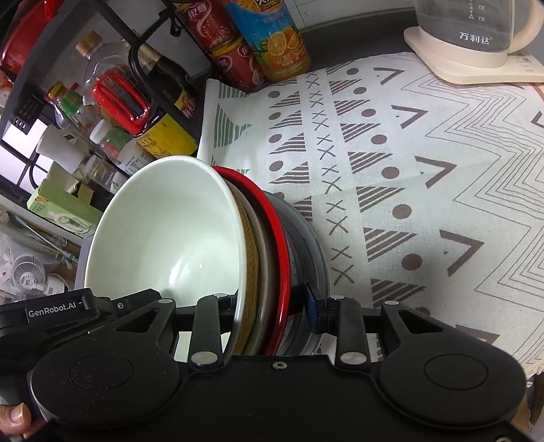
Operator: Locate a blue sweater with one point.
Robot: not in frame
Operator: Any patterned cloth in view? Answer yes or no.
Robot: yes
